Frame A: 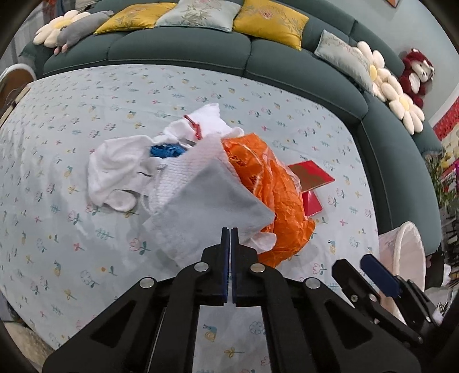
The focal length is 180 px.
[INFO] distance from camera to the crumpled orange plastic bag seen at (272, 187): 6.0 inches
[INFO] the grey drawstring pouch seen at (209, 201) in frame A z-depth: 5.9 inches
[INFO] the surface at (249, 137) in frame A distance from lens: 7.0 inches
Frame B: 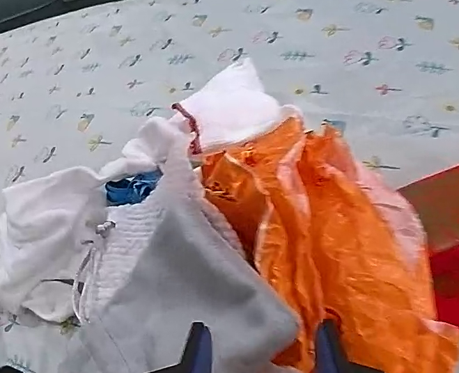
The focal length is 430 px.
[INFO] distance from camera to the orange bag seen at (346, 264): 5.5 inches
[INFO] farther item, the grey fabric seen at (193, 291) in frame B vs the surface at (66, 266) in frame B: the surface at (66, 266) in frame B
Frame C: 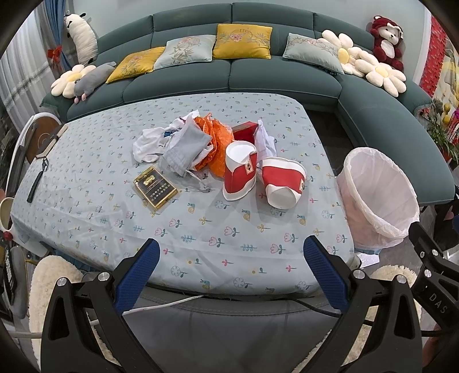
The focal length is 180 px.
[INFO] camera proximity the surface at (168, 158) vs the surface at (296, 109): the surface at (168, 158)
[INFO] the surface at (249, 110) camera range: 19.1 inches
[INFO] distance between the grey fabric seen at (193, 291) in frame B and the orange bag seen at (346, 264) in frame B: 2.1 inches
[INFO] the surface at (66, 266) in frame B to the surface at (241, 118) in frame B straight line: 5.2 inches
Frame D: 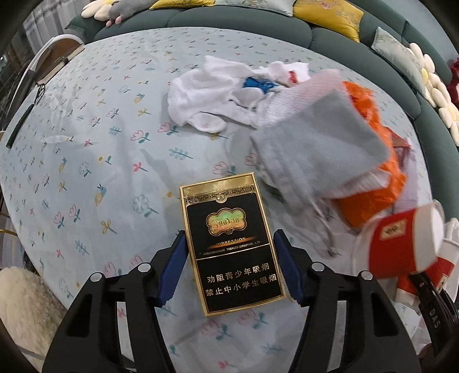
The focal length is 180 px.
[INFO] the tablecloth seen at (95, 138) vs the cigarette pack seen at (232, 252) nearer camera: the cigarette pack
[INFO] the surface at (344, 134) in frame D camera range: 4.4 inches
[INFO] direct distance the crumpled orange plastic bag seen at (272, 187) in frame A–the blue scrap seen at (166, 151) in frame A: 5.0 inches
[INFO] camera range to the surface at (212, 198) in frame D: 4.6 inches
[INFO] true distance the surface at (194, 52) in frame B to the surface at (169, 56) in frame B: 0.9 inches
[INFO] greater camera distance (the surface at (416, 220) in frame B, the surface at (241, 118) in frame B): the surface at (241, 118) in frame B
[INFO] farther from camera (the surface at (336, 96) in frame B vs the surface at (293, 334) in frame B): the surface at (336, 96) in frame B
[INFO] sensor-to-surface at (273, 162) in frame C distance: 12.5 inches
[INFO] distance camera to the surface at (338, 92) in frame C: 32.2 inches
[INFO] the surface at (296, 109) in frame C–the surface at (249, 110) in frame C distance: 5.8 inches
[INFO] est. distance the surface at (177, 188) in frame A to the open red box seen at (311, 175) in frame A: 6.1 inches
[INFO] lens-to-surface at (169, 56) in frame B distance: 13.7 inches
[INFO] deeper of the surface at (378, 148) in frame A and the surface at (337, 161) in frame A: the surface at (378, 148) in frame A
